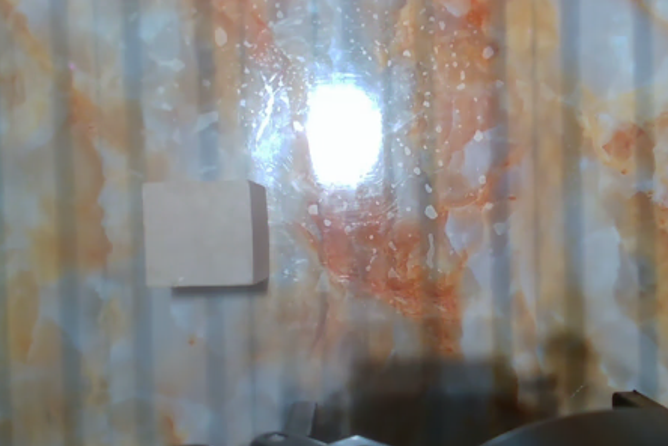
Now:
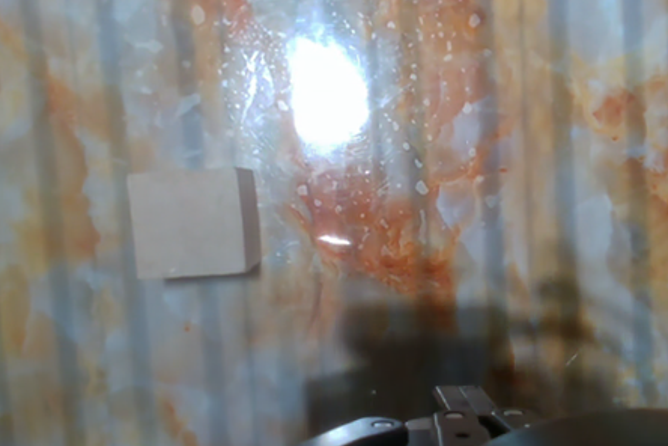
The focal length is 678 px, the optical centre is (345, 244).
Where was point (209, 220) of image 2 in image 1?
[220, 231]
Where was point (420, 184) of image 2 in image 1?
[429, 209]
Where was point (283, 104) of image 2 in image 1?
[298, 125]
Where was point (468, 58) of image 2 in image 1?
[481, 88]
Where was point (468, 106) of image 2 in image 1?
[479, 134]
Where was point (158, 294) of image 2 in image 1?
[166, 305]
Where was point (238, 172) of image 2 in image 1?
[251, 186]
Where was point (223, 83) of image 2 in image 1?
[241, 102]
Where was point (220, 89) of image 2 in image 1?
[238, 108]
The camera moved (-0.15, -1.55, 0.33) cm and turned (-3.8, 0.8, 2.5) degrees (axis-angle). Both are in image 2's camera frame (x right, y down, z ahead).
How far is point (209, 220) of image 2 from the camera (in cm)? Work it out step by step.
Match in image 1: (220, 231)
Lens distortion: small
Without the rotation = (220, 231) rotated by (3.8, -0.8, -2.5) degrees = (208, 192)
Disparity in y = 192 - 220 = -28 px
Pixels from centre = 192 - 244 = -52 px
Depth = (focal length * move down - pixels from centre * move ahead) / disparity = (678 * (-1.55) - (-52) * 0.33) / (-28) = (-1050.9 - (-17.16)) / (-28) = -1033.74 / (-28) = 36.9 cm
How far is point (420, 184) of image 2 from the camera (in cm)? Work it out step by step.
Match in image 1: (429, 209)
Lens distortion: small
Without the rotation = (429, 209) rotated by (3.8, -0.8, -2.5) degrees = (417, 160)
Disparity in y = 160 - 184 = -24 px
Pixels from centre = 160 - 244 = -84 px
Depth = (focal length * move down - pixels from centre * move ahead) / disparity = (678 * (-1.55) - (-84) * 0.33) / (-24) = (-1050.9 - (-27.72)) / (-24) = -1023.18 / (-24) = 42.6 cm
